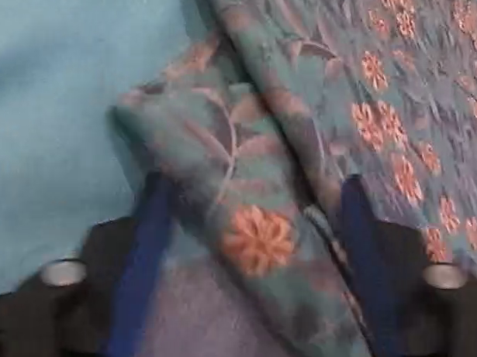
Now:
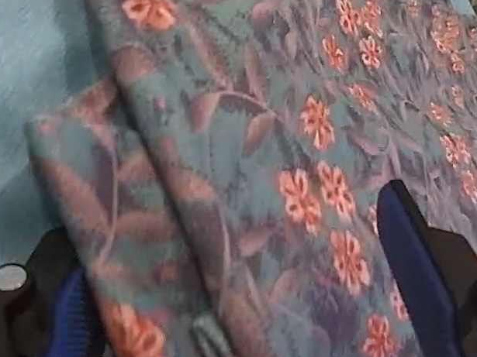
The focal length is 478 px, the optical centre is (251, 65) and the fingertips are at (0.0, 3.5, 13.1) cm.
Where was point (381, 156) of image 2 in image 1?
[423, 103]
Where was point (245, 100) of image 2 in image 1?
[320, 48]
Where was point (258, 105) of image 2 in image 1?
[330, 53]
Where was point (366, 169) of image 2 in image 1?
[413, 112]
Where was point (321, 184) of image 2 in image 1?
[381, 117]
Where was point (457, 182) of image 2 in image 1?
out of view
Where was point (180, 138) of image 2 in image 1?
[280, 70]
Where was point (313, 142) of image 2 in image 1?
[372, 84]
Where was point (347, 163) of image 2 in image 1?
[398, 105]
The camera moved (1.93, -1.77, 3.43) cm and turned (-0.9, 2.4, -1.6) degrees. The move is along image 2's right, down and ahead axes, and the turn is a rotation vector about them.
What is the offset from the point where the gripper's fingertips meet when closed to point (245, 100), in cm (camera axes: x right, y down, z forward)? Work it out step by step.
In image 1: (320, 48)
Lens distortion: small
With the camera's turn undone = (320, 48) rotated by (0.9, -2.4, 1.6) degrees = (300, 42)
Disparity in y = 42 − 100 = -58 px
Pixels from centre = 42 − 65 = -23 px
Depth = (focal length × move down − pixels from centre × move ahead) / disparity = (478 × (-1.77) − (-23) × 3.43) / (-58) = (-846.06 − (-78.89)) / (-58) = -767.17 / (-58) = 13.2 cm
Right of the camera = (x − centre x) × depth / focal length = (245 − 251) × 13.2 / 478 = -0.2 cm
Down from the camera = (y − centre y) × depth / focal length = (100 − 65) × 13.2 / 478 = 1.0 cm
From the fingertips = (right, down, depth) − fingertips = (-0.2, 1.0, 13.2) − (0.0, 3.5, 13.1) = (-0.2, -2.5, 0.1) cm
Between the fingers? no
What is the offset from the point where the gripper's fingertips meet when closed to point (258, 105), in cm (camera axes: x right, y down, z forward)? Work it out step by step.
In image 1: (330, 53)
Lens distortion: small
With the camera's turn undone = (330, 53) rotated by (0.9, -2.4, 1.6) degrees = (310, 47)
Disparity in y = 47 − 105 = -58 px
Pixels from centre = 47 − 65 = -18 px
Depth = (focal length × move down − pixels from centre × move ahead) / disparity = (478 × (-1.77) − (-18) × 3.43) / (-58) = (-846.06 − (-61.74)) / (-58) = -784.32 / (-58) = 13.5 cm
Right of the camera = (x − centre x) × depth / focal length = (258 − 251) × 13.5 / 478 = 0.2 cm
Down from the camera = (y − centre y) × depth / focal length = (105 − 65) × 13.5 / 478 = 1.1 cm
From the fingertips = (right, down, depth) − fingertips = (0.2, 1.1, 13.5) − (0.0, 3.5, 13.1) = (0.2, -2.4, 0.4) cm
Between the fingers? no
